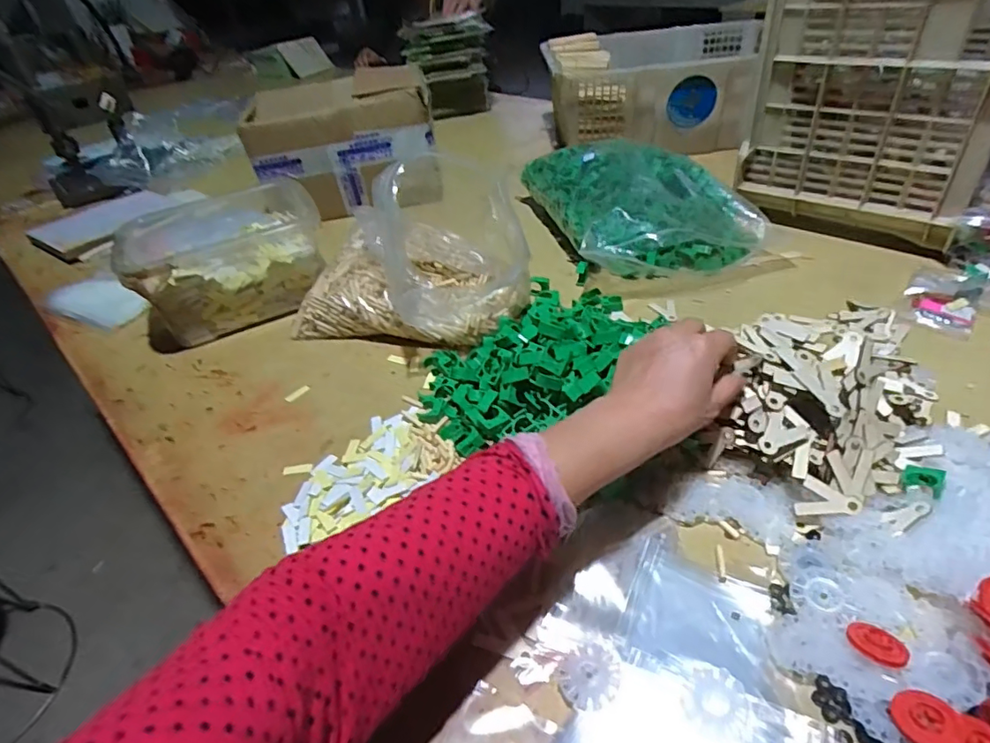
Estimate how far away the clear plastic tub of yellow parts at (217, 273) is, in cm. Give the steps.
Endpoints: (118, 280), (319, 213)
Real size ≈ 30.7 cm
Apparent size = √((319 − 118)² + (280 − 213)²) = 212 px
Focal length ≈ 540 px
Depth = focal length × real size ÷ apparent size = 540 × 30.7 ÷ 212 = 78.2 cm
